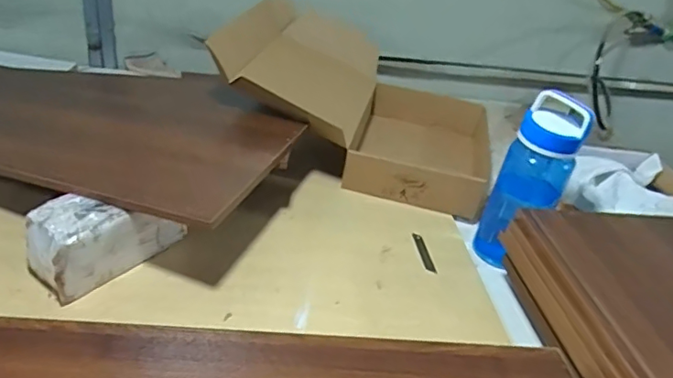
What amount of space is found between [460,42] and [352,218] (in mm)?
964

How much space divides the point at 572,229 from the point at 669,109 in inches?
46.05

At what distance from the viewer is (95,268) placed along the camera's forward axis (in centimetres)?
72.4

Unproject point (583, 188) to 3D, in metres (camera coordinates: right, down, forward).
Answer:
(0.456, 0.000, 1.057)

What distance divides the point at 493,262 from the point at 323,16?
2.324ft

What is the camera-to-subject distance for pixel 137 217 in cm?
75.5

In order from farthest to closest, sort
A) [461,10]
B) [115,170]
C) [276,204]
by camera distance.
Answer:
1. [461,10]
2. [276,204]
3. [115,170]

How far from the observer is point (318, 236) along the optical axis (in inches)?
36.83

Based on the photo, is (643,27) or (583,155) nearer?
(583,155)

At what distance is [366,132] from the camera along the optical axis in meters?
1.20

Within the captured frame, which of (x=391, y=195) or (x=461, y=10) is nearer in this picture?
(x=391, y=195)

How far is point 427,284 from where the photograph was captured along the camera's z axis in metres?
0.88

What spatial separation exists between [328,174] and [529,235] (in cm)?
41.0

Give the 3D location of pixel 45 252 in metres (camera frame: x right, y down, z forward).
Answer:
(-0.389, 0.084, 0.706)

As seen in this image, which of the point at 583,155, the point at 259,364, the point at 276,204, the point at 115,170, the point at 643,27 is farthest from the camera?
the point at 643,27

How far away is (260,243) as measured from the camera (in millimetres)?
890

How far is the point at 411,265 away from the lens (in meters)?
0.90

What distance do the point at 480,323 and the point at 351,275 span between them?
20.3 cm

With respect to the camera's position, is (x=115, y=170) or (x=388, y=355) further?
(x=115, y=170)

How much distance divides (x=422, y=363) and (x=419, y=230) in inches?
17.80

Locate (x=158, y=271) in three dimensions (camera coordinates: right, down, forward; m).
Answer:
(-0.268, 0.124, 0.806)

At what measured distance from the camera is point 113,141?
0.86 metres

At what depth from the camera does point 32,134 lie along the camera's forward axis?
0.85 meters
